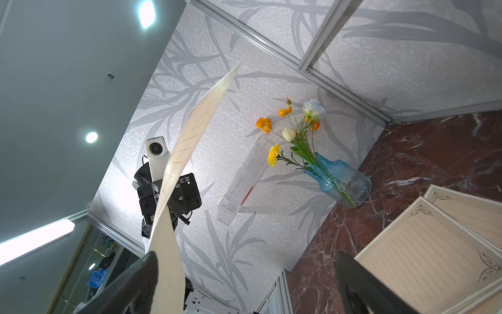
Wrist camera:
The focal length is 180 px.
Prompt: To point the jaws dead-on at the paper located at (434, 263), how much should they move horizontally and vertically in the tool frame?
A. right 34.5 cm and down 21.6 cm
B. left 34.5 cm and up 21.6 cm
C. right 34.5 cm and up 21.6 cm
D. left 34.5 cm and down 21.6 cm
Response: A

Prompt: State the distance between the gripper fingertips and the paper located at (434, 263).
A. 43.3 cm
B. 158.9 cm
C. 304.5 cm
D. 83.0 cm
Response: A

